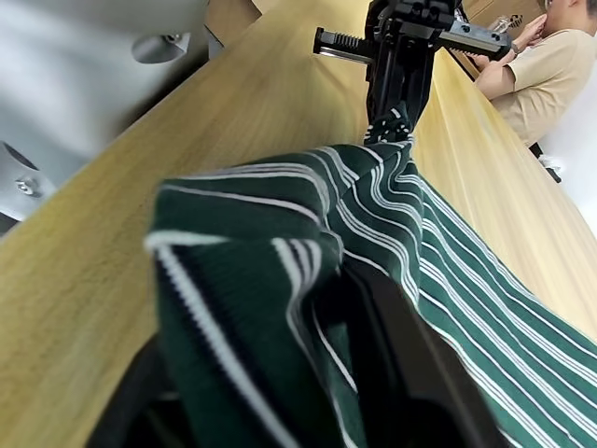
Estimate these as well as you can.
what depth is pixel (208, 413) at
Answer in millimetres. It's roughly 58 millimetres from the lens.
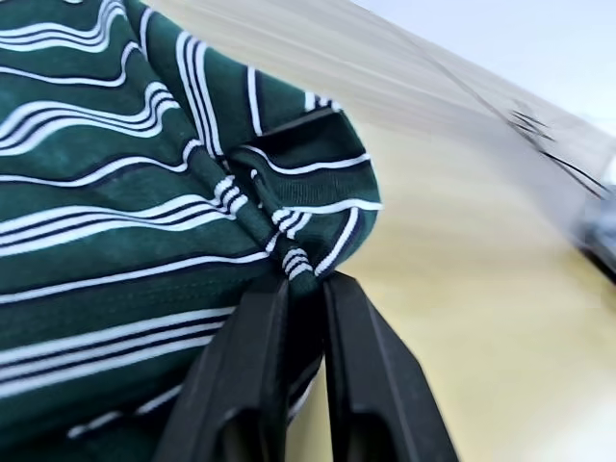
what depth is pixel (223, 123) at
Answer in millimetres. It's roughly 125 millimetres from the lens.
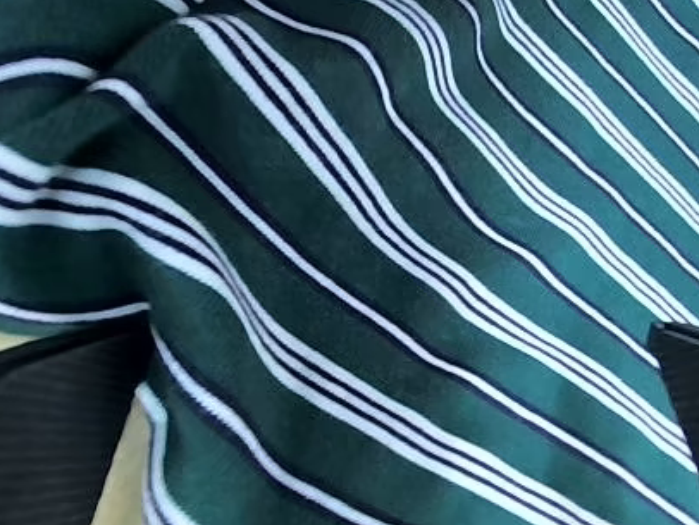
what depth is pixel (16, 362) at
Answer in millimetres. It's roughly 70 millimetres from the lens.
